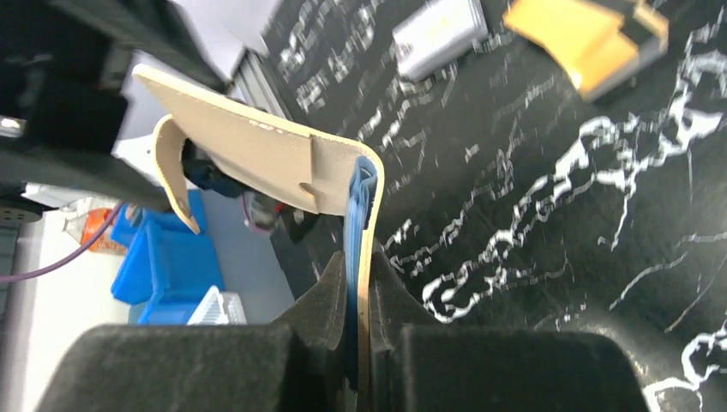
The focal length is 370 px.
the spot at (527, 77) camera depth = 12 inches
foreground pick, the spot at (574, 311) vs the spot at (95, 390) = the spot at (95, 390)
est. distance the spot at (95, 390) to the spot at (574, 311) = 11 inches
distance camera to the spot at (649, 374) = 9 inches
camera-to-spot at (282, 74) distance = 24 inches
